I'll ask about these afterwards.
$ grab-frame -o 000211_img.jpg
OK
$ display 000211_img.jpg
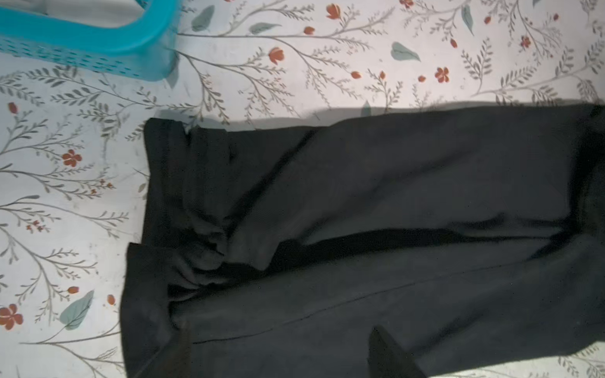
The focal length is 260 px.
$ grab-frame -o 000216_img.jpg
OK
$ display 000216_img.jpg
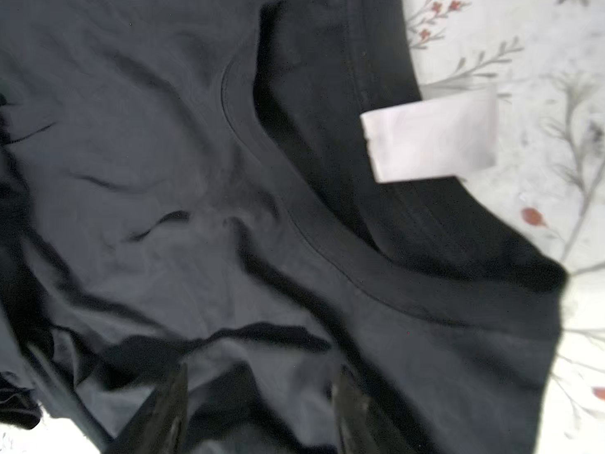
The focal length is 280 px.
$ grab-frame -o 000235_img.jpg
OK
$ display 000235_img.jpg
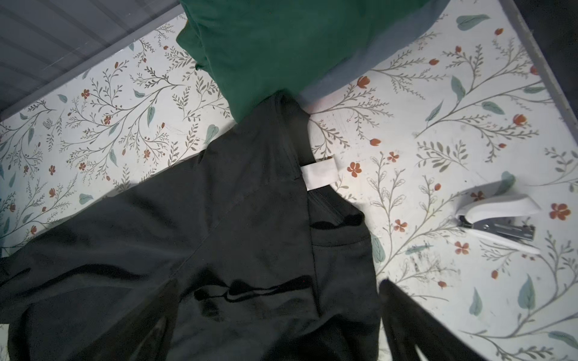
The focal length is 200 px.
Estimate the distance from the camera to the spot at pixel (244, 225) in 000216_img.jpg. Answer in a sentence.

The distance between the lens and the spot at pixel (244, 225) in 000216_img.jpg is 161 mm.

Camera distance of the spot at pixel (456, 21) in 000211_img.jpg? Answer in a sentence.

The range from the camera to the spot at pixel (456, 21) in 000211_img.jpg is 296 mm.

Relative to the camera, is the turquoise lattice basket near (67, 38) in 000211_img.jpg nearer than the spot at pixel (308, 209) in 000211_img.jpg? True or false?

true

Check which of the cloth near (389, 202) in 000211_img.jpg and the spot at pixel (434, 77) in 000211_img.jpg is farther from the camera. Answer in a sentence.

Comparing how far the cloth near (389, 202) in 000211_img.jpg and the spot at pixel (434, 77) in 000211_img.jpg are from the camera, the farther is the spot at pixel (434, 77) in 000211_img.jpg.

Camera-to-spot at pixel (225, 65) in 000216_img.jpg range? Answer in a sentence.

From the lens, the spot at pixel (225, 65) in 000216_img.jpg is about 147 mm away.

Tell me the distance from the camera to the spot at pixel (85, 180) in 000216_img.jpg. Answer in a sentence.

The range from the camera to the spot at pixel (85, 180) in 000216_img.jpg is 194 mm.

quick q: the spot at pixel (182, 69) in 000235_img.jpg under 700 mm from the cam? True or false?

true

